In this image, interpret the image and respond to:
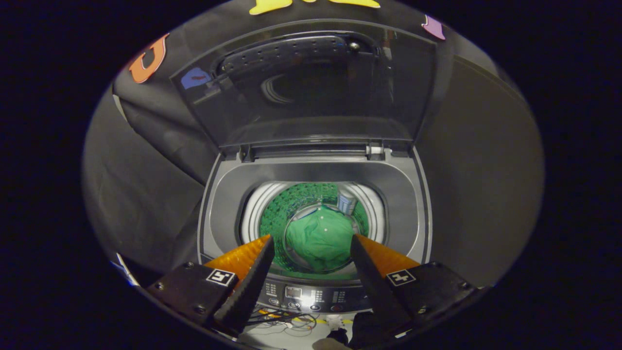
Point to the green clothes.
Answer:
(318,238)

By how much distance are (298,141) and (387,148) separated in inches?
5.54

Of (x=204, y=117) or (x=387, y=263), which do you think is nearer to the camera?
(x=387, y=263)

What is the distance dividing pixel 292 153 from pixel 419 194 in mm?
210

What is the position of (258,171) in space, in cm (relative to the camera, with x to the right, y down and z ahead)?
(-10.1, -1.1, 26.8)

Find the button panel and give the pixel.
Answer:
[301,294]

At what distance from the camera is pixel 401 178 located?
0.679 feet

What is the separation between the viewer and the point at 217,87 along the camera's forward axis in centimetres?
14.8

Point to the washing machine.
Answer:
(218, 194)

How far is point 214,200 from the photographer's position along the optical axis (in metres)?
0.216

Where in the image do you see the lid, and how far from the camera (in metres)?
(311,88), 0.167 metres

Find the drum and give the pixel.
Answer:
[277,214]

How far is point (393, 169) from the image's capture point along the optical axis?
21.5 cm

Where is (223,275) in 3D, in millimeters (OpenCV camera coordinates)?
(-56, 69, 62)

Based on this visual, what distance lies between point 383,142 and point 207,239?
32.7 cm

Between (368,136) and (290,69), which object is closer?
(290,69)

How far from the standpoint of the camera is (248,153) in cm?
25.0

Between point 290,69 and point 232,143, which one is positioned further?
point 232,143

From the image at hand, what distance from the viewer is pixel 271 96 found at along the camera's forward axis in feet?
0.581

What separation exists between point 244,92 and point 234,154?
0.136 metres

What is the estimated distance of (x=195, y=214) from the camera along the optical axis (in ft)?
2.597

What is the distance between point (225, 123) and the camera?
0.682 ft
